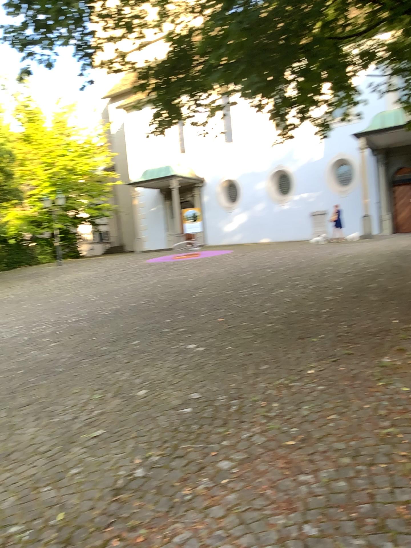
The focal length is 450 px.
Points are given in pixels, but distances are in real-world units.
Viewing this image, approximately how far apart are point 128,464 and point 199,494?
572 millimetres

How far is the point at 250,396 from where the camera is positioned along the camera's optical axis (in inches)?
138

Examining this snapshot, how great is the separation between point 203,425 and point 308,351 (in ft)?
5.93

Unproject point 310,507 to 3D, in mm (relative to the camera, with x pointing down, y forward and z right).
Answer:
(1090, 2072, 482)

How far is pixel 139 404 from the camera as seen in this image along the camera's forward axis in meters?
3.62

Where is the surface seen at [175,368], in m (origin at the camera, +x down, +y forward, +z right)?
(0.99, 4.48, -0.29)

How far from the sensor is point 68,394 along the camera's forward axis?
4.12 meters

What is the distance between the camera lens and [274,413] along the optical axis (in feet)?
10.2

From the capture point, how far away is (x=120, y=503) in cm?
230

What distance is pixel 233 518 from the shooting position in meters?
2.08

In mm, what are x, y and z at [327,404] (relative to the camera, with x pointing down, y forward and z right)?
(943, 3141, 849)

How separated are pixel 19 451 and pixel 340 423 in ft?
7.02

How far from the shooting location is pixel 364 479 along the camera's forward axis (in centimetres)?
221

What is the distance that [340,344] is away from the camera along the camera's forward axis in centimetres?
461

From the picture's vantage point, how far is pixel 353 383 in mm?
3473

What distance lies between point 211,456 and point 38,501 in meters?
0.97
